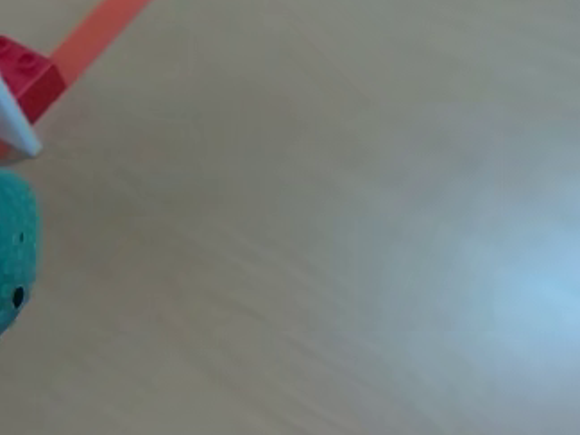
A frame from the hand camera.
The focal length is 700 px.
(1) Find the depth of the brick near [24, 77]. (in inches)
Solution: 13.1 inches.
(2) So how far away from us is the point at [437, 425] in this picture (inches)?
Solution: Somewhere near 11.2 inches.
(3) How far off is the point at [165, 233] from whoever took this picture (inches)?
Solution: Its depth is about 12.7 inches.
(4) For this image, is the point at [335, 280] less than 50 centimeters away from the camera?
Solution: Yes.
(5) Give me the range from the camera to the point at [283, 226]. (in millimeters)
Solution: 321 millimeters from the camera.
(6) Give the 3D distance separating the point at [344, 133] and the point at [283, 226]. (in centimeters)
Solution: I'd say 5.5 centimeters.
